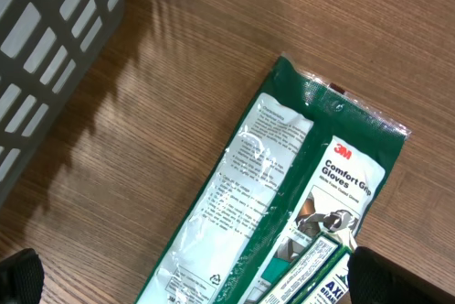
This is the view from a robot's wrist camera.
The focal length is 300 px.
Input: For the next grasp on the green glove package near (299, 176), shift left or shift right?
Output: Easy: right.
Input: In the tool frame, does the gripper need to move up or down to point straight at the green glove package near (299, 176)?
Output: Go down.
